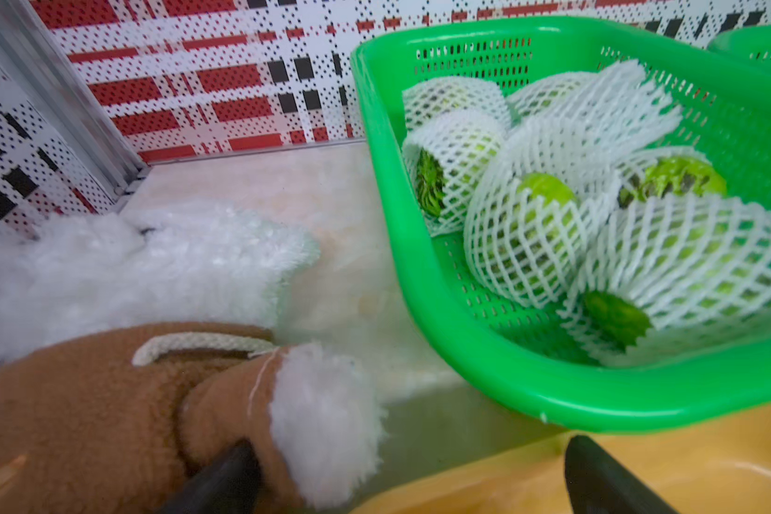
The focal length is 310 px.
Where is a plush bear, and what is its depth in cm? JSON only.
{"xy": [118, 275], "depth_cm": 12.9}
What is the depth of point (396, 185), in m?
0.14
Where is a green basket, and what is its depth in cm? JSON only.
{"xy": [423, 309], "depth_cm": 10.2}
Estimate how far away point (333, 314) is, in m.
0.21
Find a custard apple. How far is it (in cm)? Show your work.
Pixel: (546, 187)
Edge pixels: (484, 176), (592, 241)
Apparent size = √((592 − 484)² + (241 − 176)²) = 126 px
Actual size ≈ 6.5 cm
Depth = focal length × actual size / apparent size = 310 × 6.5 / 126 = 16.0 cm
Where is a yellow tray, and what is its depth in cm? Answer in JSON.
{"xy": [709, 484], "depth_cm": 14.5}
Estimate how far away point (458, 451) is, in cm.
16.0
